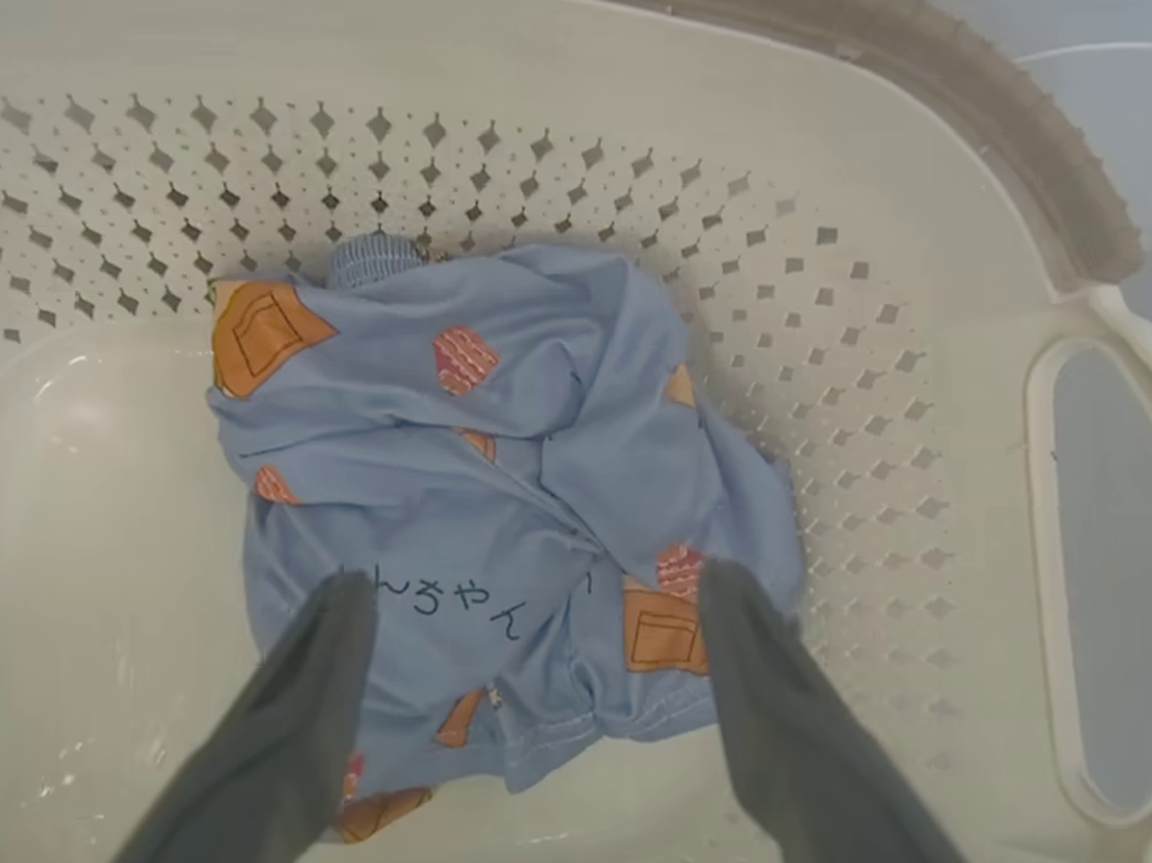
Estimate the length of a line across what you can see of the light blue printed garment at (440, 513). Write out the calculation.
Actual size ~ 14.7 cm
Endpoints: (246, 550), (759, 453)
Size in pixels = sqrt((759 - 246)**2 + (550 - 453)**2) = 522 px
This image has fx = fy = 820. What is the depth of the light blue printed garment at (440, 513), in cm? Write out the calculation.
Distance = focal length * actual size / size in pixels = 820 * 14.7 / 522 = 23.1 cm
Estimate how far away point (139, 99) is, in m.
0.158
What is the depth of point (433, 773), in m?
0.220
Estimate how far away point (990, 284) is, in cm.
17.4
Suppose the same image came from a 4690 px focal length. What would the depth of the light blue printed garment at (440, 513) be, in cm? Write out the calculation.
Distance = focal length * actual size / size in pixels = 4690 * 14.7 / 522 = 132.1 cm
